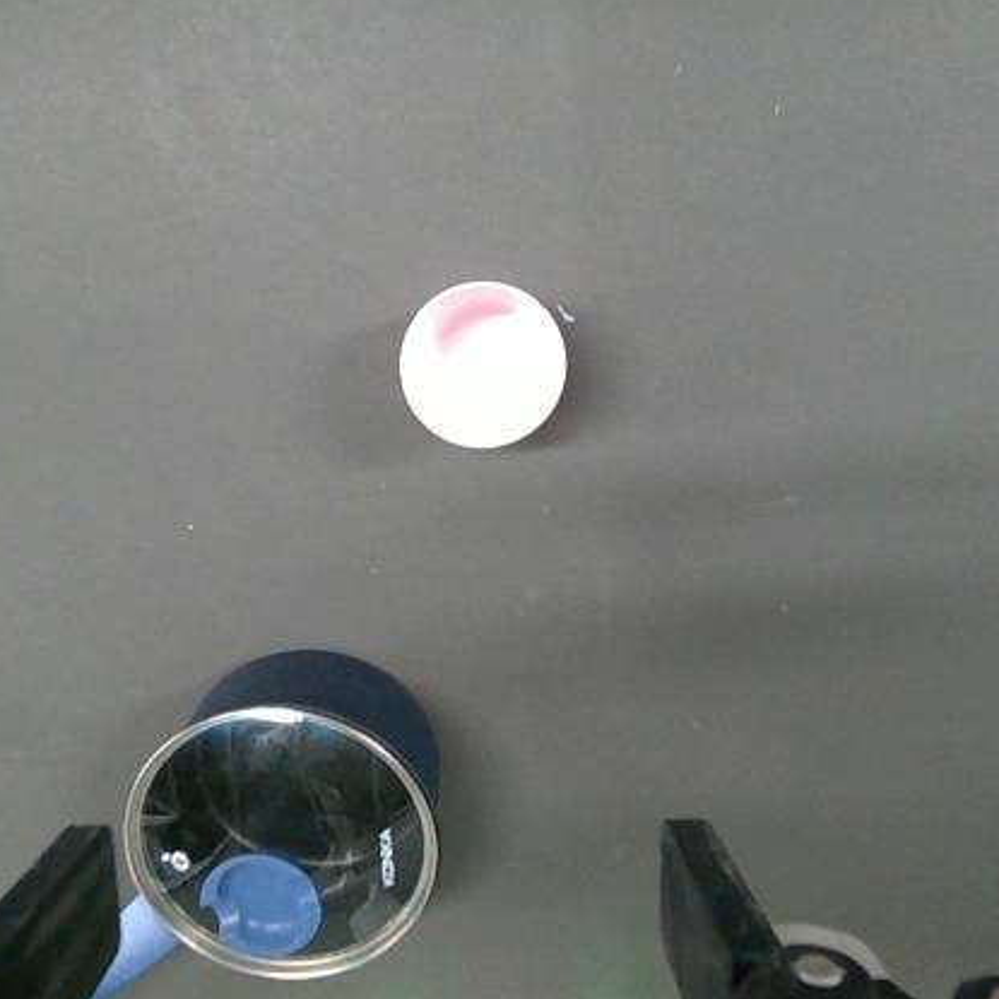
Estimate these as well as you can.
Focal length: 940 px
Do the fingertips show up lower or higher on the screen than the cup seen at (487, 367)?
lower

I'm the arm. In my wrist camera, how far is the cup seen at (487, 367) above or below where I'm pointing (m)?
0.116 up

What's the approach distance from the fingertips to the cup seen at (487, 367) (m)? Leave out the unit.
0.304

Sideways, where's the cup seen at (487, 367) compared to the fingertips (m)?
0.028 right

